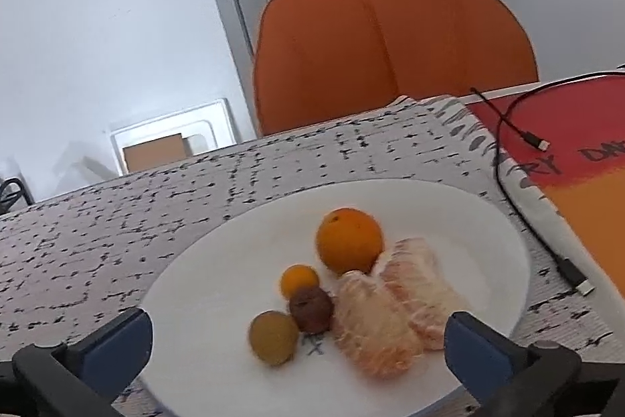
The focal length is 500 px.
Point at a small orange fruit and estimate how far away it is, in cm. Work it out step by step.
Location: (349, 241)
Endpoints: (315, 244), (383, 238)
Apparent size = sqrt((383 - 315)**2 + (244 - 238)**2) = 68 px
Real size ~ 3.9 cm
Depth = focal length * real size / apparent size = 500 * 3.9 / 68 = 28.7 cm
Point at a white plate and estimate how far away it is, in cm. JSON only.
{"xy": [205, 372], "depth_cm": 23.7}
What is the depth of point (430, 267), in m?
0.264
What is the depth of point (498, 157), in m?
0.364
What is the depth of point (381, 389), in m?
0.209
